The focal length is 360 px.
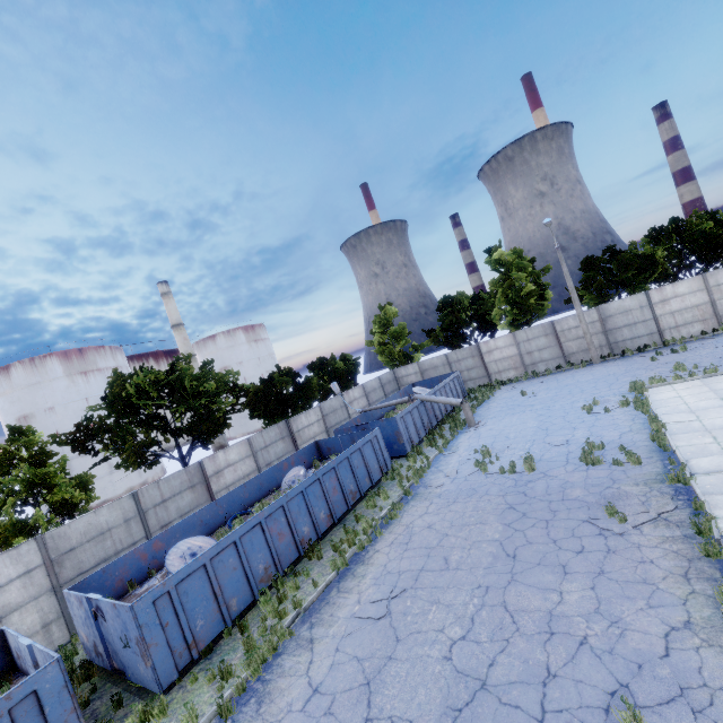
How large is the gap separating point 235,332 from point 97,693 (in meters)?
53.5

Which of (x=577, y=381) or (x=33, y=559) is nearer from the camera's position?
(x=33, y=559)

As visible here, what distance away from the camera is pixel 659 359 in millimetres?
20781

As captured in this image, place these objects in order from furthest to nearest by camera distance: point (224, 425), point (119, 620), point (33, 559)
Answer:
point (224, 425) > point (33, 559) > point (119, 620)

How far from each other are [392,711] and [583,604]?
3.99 meters

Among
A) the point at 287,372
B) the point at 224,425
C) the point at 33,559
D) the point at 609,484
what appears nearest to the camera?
the point at 609,484

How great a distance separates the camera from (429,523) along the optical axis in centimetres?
1178

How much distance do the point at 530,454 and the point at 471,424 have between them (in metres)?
7.13

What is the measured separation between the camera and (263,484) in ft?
55.0

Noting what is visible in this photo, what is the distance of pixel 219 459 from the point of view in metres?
18.3

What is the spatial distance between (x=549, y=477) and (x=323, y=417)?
15672mm

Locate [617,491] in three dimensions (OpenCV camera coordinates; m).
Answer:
(6.97, 3.55, 9.84)

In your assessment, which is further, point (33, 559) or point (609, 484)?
point (33, 559)

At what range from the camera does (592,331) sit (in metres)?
25.9

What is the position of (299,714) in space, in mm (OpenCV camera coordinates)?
(-1136, 6516, 6672)

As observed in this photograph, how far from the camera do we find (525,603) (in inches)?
290

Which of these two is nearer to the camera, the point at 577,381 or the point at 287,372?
the point at 577,381

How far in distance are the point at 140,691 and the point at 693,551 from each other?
12.7m

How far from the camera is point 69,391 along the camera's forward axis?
38.8 meters

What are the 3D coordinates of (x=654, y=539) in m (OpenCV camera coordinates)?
(6.38, 3.87, 7.87)

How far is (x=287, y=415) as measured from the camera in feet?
80.0

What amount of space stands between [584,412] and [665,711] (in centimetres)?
1368

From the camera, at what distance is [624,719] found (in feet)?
15.8
